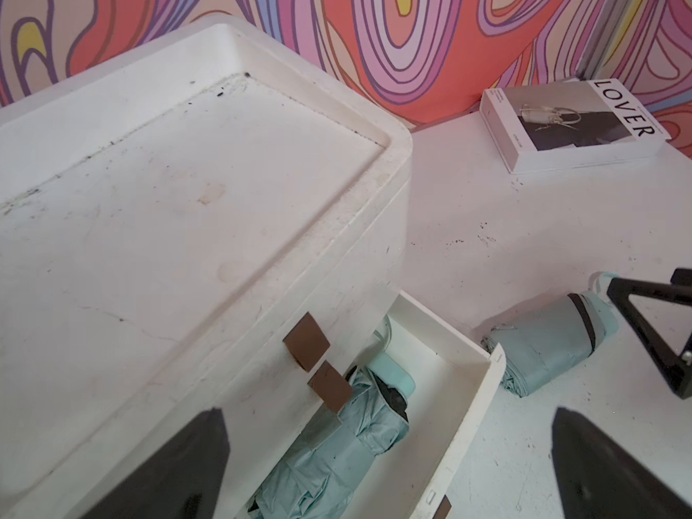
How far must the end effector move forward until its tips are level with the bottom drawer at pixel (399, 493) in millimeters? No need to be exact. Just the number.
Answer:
123
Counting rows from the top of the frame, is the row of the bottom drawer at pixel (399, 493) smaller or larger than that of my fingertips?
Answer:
larger
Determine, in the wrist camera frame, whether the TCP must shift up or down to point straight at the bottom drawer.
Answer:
down
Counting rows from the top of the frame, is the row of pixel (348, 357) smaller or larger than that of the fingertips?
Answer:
smaller
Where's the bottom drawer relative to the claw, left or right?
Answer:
right
